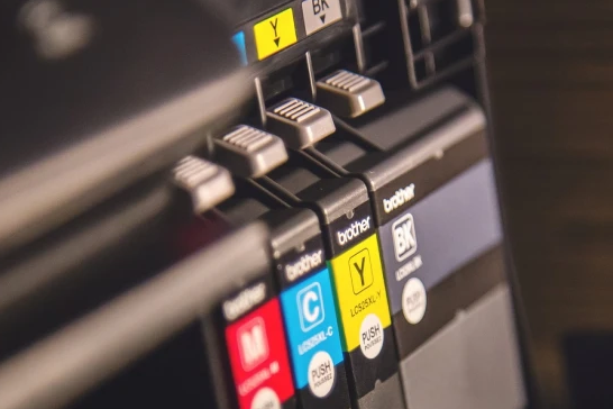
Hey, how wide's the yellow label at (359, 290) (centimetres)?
About 0.9 cm across.
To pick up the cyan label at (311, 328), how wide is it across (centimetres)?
0.9 cm wide.
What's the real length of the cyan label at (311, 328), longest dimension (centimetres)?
2.0 cm or so.
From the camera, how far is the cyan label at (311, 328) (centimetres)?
That's 29.6 cm.
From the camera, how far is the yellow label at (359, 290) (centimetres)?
It's roughly 30.6 cm from the lens.
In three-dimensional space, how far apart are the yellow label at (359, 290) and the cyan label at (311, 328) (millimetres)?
It's about 14 mm.
